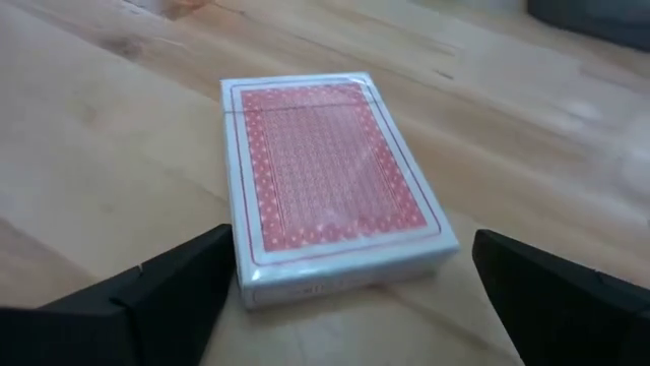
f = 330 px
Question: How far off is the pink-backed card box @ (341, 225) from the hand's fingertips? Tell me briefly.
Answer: roughly 2.6 cm

